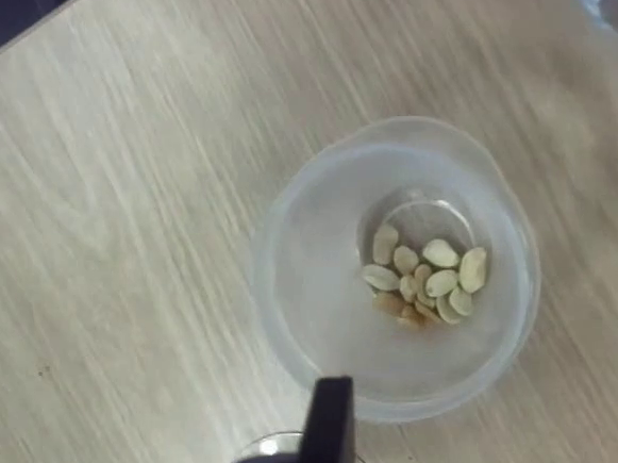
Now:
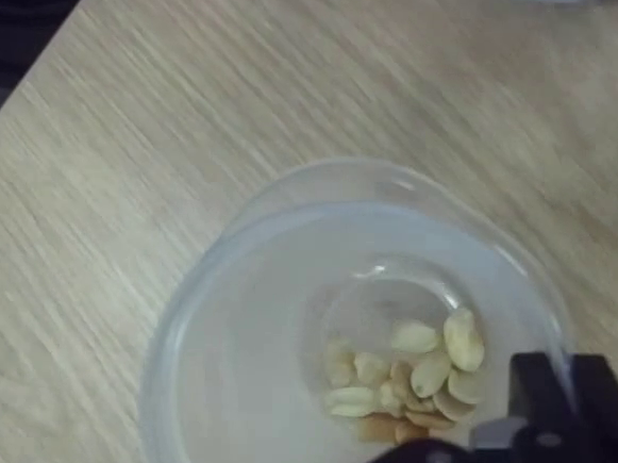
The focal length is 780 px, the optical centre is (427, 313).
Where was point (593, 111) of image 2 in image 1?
out of view
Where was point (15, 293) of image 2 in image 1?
[95, 132]
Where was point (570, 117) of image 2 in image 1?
[613, 132]
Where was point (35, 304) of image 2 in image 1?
[111, 147]
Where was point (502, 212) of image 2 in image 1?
[537, 190]
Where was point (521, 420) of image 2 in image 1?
on the gripper
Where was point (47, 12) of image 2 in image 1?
out of view
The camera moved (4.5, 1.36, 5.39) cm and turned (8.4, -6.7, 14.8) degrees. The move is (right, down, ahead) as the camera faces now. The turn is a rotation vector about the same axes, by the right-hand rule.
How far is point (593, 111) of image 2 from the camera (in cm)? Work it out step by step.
Match in image 1: out of view, so can't triangulate
Depth ≈ 22.7 cm
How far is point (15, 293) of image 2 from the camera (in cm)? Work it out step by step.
Match in image 1: (95, 132)
Lens distortion: small
Without the rotation = (95, 132) rotated by (-8.4, 6.7, -14.8) degrees = (183, 327)
Parallax in x = 183 − 15 = 168 px
Pixels from centre = 183 − 427 = -244 px
Depth = (focal length × move right − pixels from centre × move ahead) / parallax = (780 × 4.5 − (-244) × 5.39) / 168 = (3510 − (-1315.16)) / 168 = 4825.16 / 168 = 28.7 cm
